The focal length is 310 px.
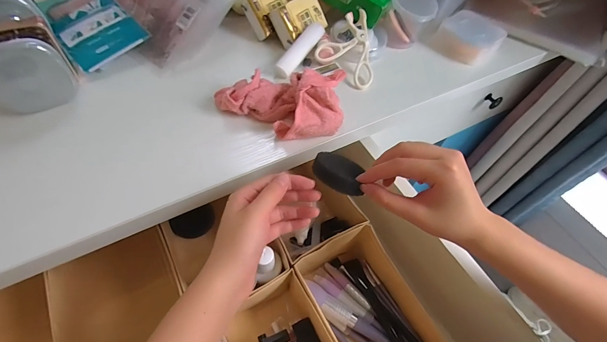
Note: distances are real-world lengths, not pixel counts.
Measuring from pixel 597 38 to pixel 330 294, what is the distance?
571mm

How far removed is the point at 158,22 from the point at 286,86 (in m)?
0.195

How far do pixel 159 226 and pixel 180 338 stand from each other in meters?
0.191

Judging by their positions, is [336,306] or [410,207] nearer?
[410,207]

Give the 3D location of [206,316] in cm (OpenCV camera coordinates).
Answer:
(-6.7, 10.1, 21.5)

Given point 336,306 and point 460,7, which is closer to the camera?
point 336,306

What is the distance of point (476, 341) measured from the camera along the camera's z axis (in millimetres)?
360

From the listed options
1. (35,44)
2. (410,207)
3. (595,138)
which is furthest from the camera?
(595,138)

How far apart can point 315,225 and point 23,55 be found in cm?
37.4

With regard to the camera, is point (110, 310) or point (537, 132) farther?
point (537, 132)

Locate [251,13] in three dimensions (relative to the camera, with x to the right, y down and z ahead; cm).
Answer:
(-7.1, -21.5, 42.4)

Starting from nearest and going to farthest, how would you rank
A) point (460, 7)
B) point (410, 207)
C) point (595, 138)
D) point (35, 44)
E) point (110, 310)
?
point (410, 207) < point (35, 44) < point (110, 310) < point (460, 7) < point (595, 138)

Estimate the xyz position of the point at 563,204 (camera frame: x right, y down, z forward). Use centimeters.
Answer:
(69.4, 9.0, 83.1)

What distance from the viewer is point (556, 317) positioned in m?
0.270

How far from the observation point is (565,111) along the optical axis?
607mm

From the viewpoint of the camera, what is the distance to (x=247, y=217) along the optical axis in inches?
9.86

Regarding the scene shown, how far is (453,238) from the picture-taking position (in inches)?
10.85

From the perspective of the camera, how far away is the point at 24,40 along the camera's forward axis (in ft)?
1.000

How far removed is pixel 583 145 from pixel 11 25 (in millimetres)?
933

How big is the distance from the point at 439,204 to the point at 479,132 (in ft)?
1.977

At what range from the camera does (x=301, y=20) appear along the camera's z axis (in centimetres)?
42.4

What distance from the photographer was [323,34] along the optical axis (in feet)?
1.385

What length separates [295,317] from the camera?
0.395 m
